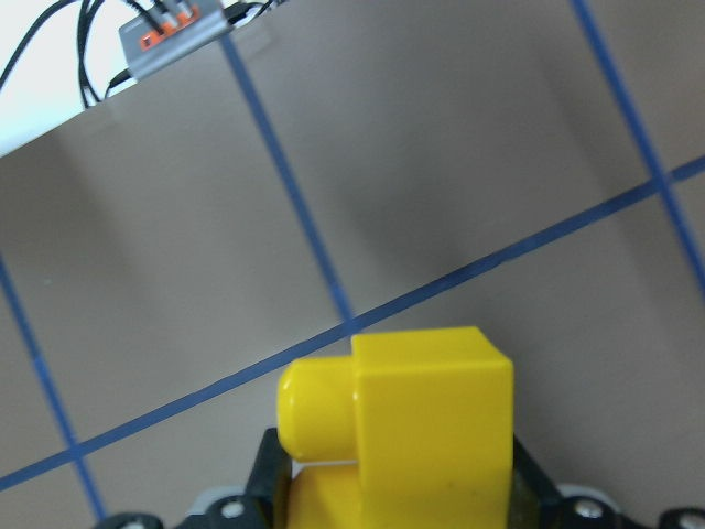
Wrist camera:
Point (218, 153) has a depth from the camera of 15 inches.
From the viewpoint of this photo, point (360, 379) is 5 inches away.
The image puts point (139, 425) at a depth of 16 inches.
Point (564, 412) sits 15 inches from the camera.
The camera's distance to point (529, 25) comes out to 14 inches.
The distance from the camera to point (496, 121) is 15 inches.
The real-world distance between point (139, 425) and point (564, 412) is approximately 13 inches.
